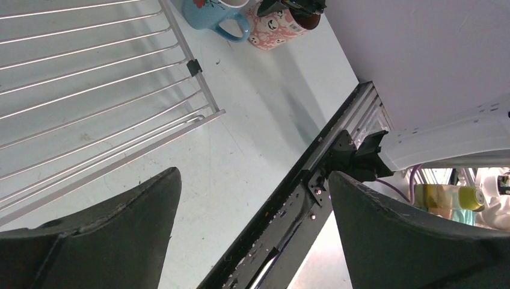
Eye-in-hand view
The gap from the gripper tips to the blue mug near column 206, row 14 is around 32.0 centimeters.
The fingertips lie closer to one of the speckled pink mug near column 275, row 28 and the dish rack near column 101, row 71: the dish rack.
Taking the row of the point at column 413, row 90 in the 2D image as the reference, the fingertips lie below it.
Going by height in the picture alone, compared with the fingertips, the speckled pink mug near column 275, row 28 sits higher.
